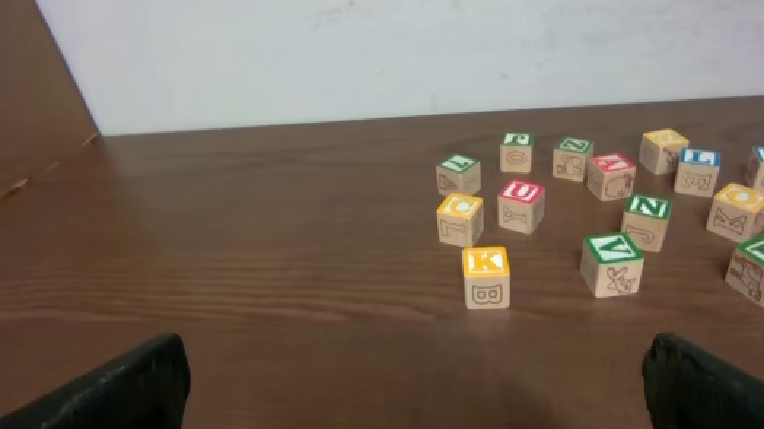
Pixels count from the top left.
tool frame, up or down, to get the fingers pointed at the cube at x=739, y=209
For pointing at the cube at x=739, y=209, the required vertical shift in the gripper's own frame is down.

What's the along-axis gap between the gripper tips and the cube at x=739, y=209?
The cube at x=739, y=209 lies ahead of the gripper tips, along the gripper axis, by 22.9 cm.

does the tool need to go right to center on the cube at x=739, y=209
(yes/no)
yes

